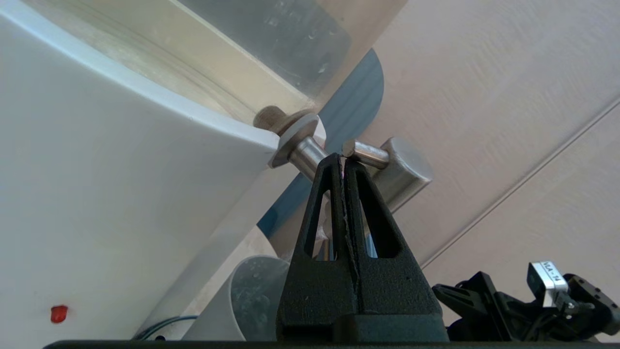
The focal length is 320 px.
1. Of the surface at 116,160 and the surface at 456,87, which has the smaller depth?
the surface at 116,160
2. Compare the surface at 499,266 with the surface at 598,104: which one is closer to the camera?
the surface at 598,104
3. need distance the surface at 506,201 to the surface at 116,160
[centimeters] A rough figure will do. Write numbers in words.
one hundred four centimetres
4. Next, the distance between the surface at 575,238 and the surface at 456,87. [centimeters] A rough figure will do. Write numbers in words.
fifty-six centimetres
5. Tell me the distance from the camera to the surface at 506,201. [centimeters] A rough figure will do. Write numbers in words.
ninety-two centimetres
